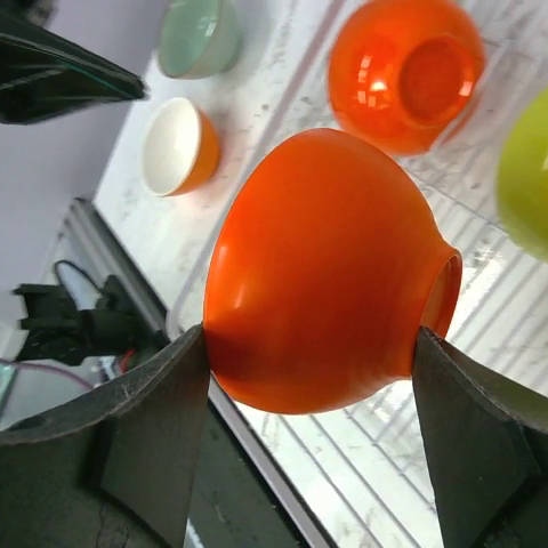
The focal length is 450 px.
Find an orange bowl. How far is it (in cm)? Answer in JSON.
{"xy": [407, 57], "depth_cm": 26.0}
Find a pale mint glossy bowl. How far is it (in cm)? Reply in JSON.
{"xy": [199, 34], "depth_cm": 55.0}
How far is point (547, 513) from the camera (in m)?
0.06
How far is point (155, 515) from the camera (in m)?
0.09
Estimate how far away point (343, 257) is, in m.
0.13
